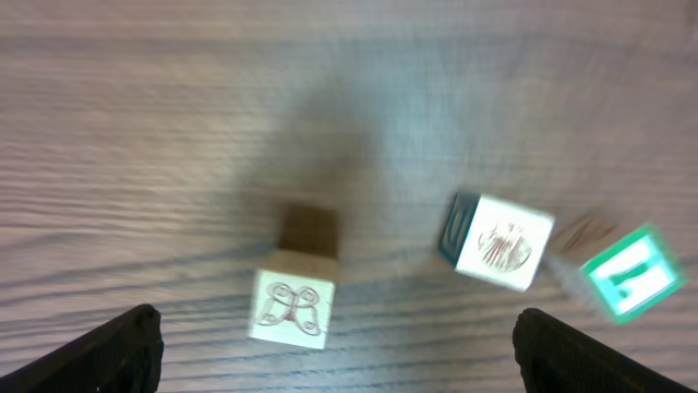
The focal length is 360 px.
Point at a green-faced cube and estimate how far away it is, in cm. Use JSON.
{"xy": [614, 263], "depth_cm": 13.6}
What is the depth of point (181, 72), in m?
0.161
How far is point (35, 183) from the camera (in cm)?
16.7
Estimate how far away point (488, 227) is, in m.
0.137
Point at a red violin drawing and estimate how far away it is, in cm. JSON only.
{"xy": [289, 306], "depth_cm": 14.0}
